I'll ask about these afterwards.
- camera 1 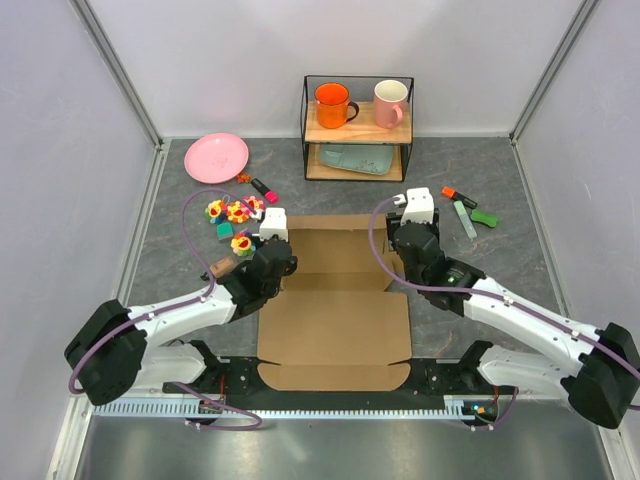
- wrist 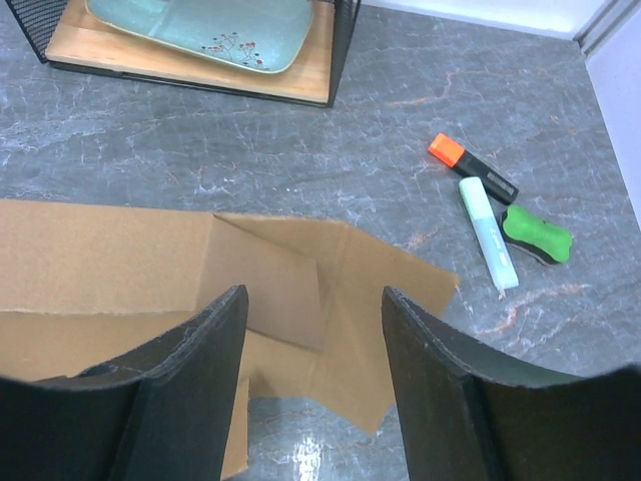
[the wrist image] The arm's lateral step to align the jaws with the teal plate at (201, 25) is 121 mm to the left.
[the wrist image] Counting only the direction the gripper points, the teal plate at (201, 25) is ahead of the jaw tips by 362 mm.
